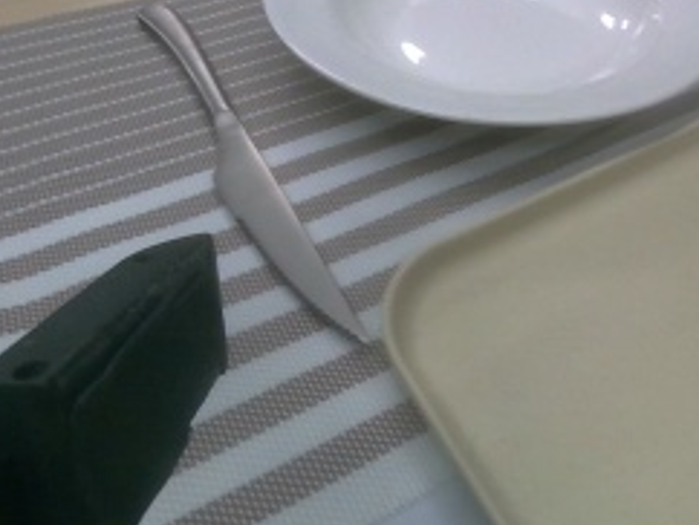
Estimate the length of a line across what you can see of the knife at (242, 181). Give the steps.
Physical size: about 2.1 cm
Edge pixels: (221, 195), (268, 166)
Apparent size = sqrt((268 - 221)^2 + (195 - 166)^2) = 55 px
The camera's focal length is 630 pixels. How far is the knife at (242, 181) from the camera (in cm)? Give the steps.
Depth = focal length * physical size / apparent size = 630 * 2.1 / 55 = 24.1 cm
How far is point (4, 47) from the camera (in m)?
0.299
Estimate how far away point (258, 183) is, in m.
0.238
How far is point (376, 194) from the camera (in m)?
0.240
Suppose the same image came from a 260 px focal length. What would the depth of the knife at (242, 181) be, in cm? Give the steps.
Depth = focal length * physical size / apparent size = 260 * 2.1 / 55 = 9.9 cm
